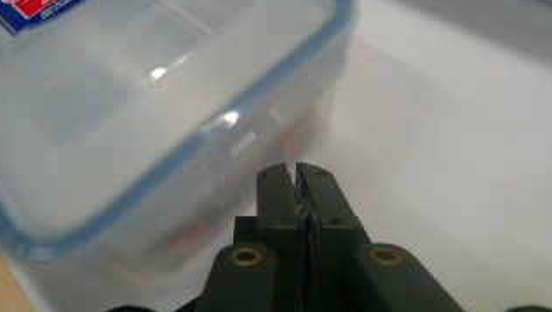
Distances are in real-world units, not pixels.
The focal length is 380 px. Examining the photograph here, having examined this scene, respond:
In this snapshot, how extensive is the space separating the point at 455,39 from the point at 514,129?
0.186ft

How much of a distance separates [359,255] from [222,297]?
28 millimetres

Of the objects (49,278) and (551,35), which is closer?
(49,278)

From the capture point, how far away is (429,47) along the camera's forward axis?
0.638 ft

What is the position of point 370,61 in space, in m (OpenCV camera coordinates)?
(0.047, -0.047, 0.194)

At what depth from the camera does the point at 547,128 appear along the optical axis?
166 millimetres

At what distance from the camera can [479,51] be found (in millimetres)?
190

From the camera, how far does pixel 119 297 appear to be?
147 millimetres

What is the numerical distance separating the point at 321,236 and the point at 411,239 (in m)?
0.082

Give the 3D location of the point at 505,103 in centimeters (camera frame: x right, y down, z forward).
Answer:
(10.2, -2.3, 17.4)

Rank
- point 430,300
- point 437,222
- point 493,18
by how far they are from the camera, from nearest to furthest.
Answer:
1. point 430,300
2. point 437,222
3. point 493,18

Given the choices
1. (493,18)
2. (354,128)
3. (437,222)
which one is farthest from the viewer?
(493,18)

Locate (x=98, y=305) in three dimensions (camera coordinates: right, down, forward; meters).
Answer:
(-0.072, 0.060, 0.146)

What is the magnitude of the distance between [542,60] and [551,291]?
0.357 feet

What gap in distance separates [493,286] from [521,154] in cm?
5.9

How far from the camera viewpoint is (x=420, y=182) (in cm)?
15.8

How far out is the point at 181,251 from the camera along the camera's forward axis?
15.4 centimetres

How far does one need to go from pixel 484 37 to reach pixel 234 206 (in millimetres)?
149

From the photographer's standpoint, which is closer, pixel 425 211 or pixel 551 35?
pixel 425 211

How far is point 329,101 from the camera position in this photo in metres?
0.184

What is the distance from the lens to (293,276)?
7.9cm

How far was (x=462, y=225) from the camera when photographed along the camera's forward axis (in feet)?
0.484
